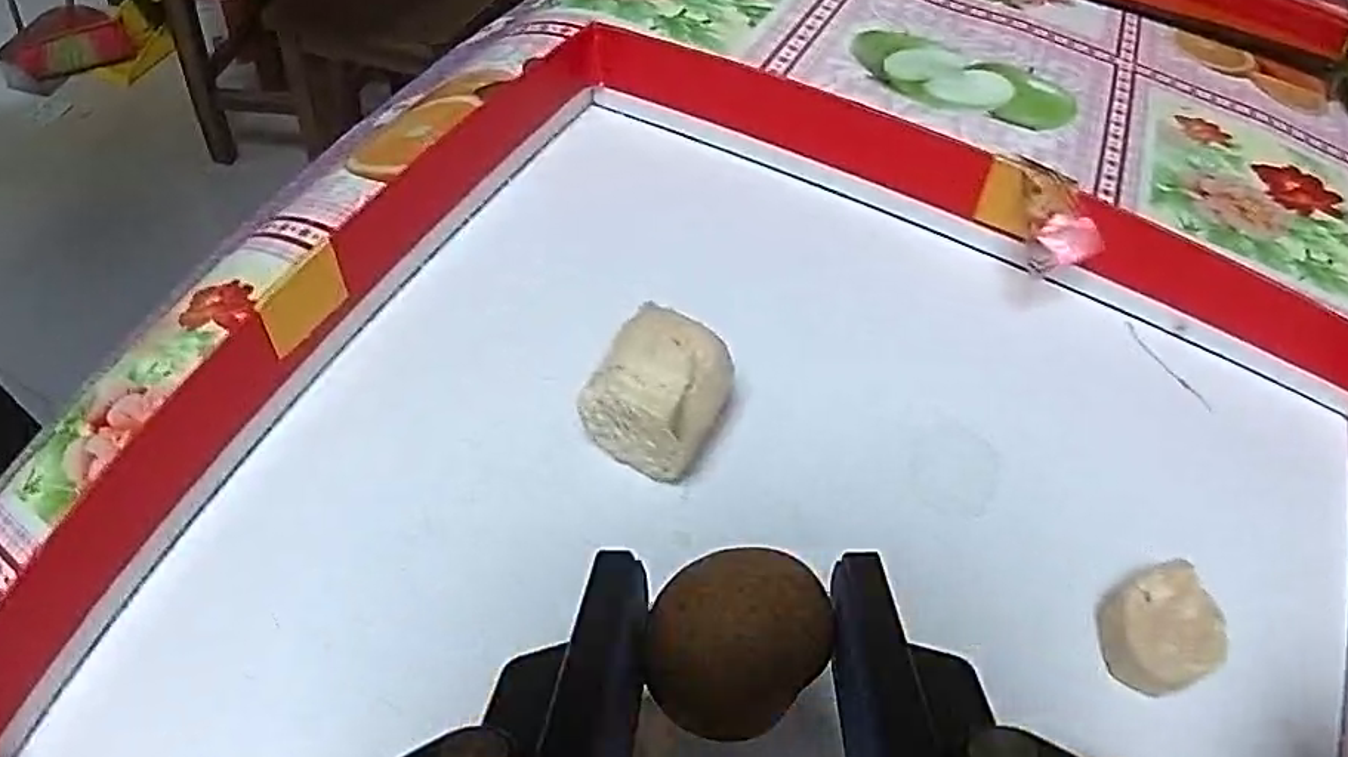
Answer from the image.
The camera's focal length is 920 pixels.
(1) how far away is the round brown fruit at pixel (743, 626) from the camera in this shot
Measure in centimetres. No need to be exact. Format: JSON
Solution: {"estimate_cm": 11}
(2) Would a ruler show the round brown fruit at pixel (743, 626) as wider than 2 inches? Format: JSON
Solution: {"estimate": false}
